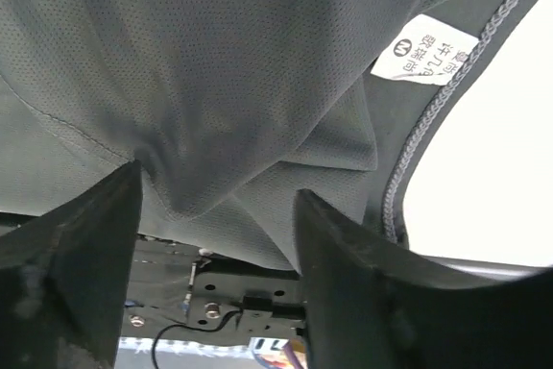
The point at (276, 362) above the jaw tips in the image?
No.

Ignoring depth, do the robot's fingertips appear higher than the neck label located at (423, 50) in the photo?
No.

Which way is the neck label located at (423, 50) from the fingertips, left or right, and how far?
77 millimeters right.

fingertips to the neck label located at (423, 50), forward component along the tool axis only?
41 millimeters.

